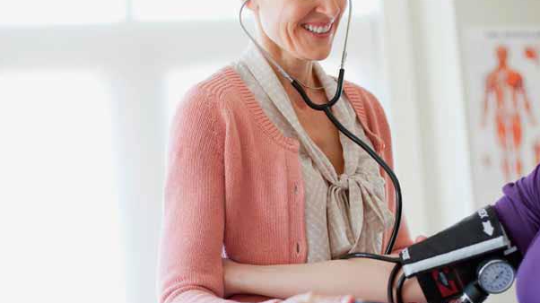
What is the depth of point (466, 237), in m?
1.30
